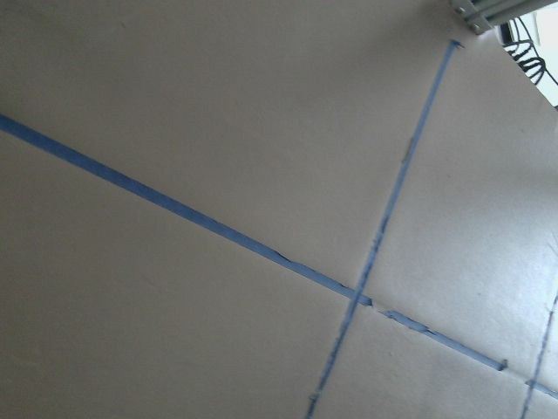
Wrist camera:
Question: What distance separates the spot at <550, 334> from the spot at <458, 347>? [m] Digits only.
Answer: 0.228

Question: What distance separates the spot at <465, 160> from the spot at <208, 399>? [m] Digits only.
Answer: 0.412

Question: What distance separates the spot at <172, 253> from the spot at <534, 231>? [m] Digits only.
Answer: 0.541

Question: Say the depth of the spot at <458, 347>. [m] Digits only.
Answer: 0.519

Question: Determine whether the spot at <362, 230> is located at a distance greater than 1 m from the camera. (Y/N)
Answer: N

Question: From the camera, how far is the spot at <465, 160>? [m] Digits only.
Answer: 0.520

Question: please estimate depth for the spot at <172, 253>
[m] Digits only.
Answer: 0.333

Question: How far does the camera sit from the spot at <534, 231>? [m] Digits only.
Answer: 0.604

